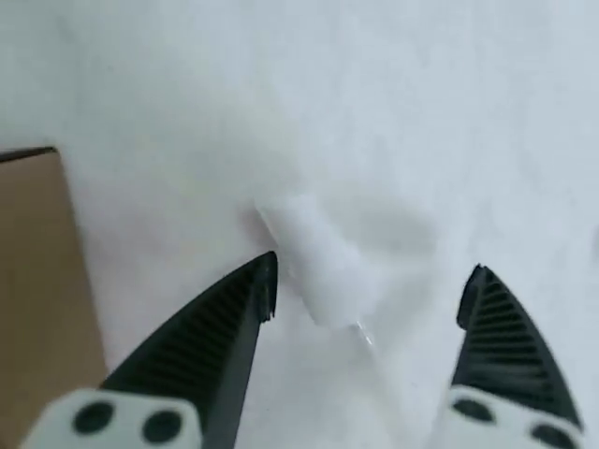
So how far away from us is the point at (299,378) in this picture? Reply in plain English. Relative to the camera, the point at (299,378) sits at a depth of 165 millimeters.
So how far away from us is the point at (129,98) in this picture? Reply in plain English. Relative to the camera, the point at (129,98) sits at a depth of 132 millimeters.
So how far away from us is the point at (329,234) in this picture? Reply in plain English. Relative to the camera, the point at (329,234) sits at a depth of 144 millimeters.
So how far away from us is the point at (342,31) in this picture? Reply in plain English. Relative to the camera, the point at (342,31) sits at a depth of 128 millimeters.
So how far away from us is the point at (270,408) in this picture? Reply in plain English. Relative to the camera, the point at (270,408) sits at a depth of 167 millimeters.
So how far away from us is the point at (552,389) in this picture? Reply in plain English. Relative to the camera, the point at (552,389) sits at a depth of 83 millimeters.
